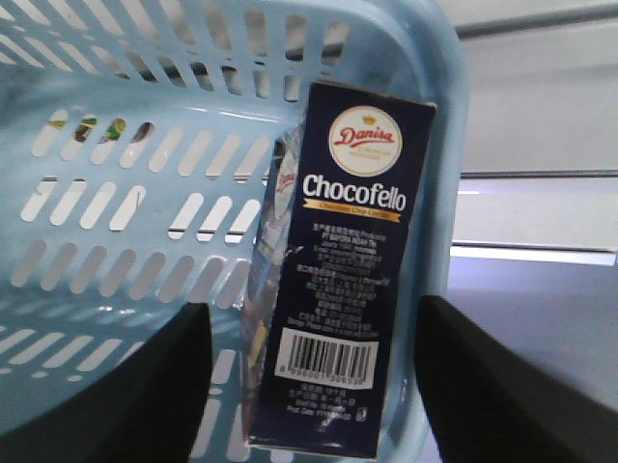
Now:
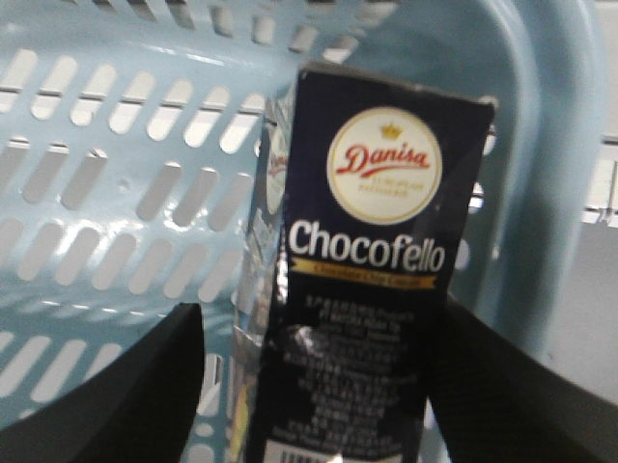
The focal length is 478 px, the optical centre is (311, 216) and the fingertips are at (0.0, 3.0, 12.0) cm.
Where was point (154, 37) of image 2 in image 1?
[184, 99]
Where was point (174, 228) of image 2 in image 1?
[196, 245]
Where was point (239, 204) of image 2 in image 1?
[249, 222]
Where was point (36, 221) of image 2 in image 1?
[87, 244]
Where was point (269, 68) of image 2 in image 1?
[272, 116]
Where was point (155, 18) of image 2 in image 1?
[185, 85]
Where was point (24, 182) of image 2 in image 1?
[81, 213]
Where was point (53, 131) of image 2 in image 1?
[105, 173]
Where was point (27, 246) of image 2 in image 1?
[79, 265]
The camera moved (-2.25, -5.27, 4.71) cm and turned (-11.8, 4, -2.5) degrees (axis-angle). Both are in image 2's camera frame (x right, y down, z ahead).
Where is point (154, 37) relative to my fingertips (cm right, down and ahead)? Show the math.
Match in image 1: (184, 99)
Lens distortion: small
With the camera's turn undone = (184, 99) rotated by (11.8, -4, 2.5) degrees = (144, -24)
Disparity in y = -24 - 37 = -61 px
Pixels from centre = -24 - 216 = -240 px
Depth = (focal length * move down - pixels from centre * move ahead) / disparity = (478 * (-5.27) - (-240) * 4.71) / (-61) = (-2519.06 - (-1130.4)) / (-61) = -1388.66 / (-61) = 22.8 cm
Right of the camera = (x - centre x) * depth / focal length = (154 - 311) * 22.8 / 478 = -7.5 cm
Down from the camera = (y - centre y) * depth / focal length = (37 - 216) * 22.8 / 478 = -8.5 cm
From the fingertips = (right, down, depth) - fingertips = (-7.5, -8.5, 22.8) - (0.0, 3.0, 12.0) = (-7.5, -11.5, 10.8) cm
Between the fingers? no
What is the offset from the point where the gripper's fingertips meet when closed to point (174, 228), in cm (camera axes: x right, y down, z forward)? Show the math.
Match in image 1: (196, 245)
Lens distortion: small
With the camera's turn undone = (196, 245) rotated by (11.8, -4, 2.5) degrees = (160, 140)
Disparity in y = 140 - 228 = -88 px
Pixels from centre = 140 - 216 = -76 px
Depth = (focal length * move down - pixels from centre * move ahead) / disparity = (478 * (-5.27) - (-76) * 4.71) / (-88) = (-2519.06 - (-357.96)) / (-88) = -2161.1 / (-88) = 24.6 cm
Right of the camera = (x - centre x) * depth / focal length = (174 - 311) * 24.6 / 478 = -7.1 cm
Down from the camera = (y - centre y) * depth / focal length = (228 - 216) * 24.6 / 478 = 0.6 cm
From the fingertips = (right, down, depth) - fingertips = (-7.1, 0.6, 24.6) - (0.0, 3.0, 12.0) = (-7.1, -2.4, 12.6) cm
Between the fingers? no
